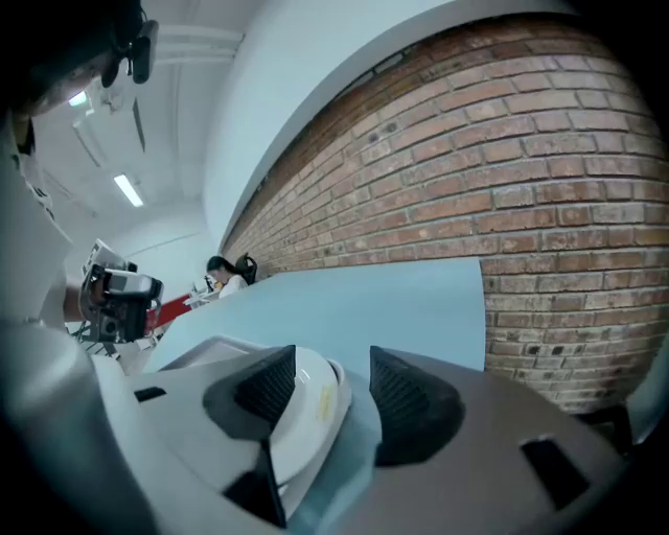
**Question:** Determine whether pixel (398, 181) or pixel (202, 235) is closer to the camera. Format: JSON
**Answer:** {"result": "pixel (398, 181)"}

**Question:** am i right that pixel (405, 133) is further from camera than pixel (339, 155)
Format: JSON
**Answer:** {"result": false}

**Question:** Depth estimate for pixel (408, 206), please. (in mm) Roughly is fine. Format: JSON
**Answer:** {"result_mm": 453}

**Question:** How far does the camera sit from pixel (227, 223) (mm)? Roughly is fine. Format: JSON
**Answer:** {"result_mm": 1575}

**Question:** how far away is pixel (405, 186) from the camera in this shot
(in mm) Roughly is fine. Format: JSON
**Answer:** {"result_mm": 436}

